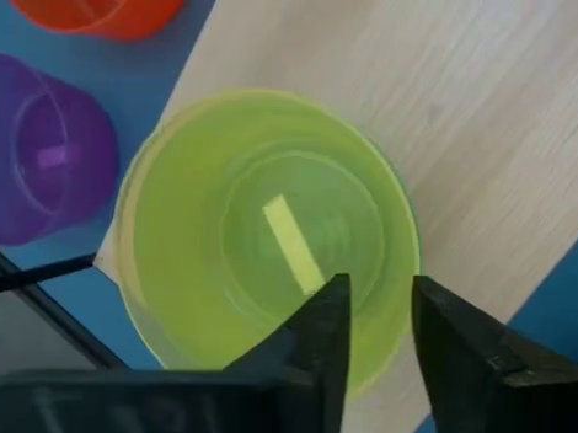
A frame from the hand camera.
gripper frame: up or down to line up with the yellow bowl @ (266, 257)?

Move the gripper down.

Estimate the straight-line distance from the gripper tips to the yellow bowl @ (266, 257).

91 mm, roughly.

